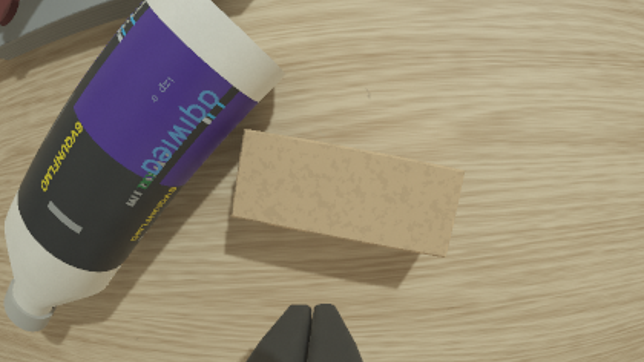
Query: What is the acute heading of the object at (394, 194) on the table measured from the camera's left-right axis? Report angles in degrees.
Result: 10
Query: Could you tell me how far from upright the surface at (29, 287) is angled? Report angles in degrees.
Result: 57
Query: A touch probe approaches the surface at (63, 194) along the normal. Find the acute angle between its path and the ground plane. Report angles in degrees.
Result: 78
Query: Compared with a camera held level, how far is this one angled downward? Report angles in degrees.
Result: 83
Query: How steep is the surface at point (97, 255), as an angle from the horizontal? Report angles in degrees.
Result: 59
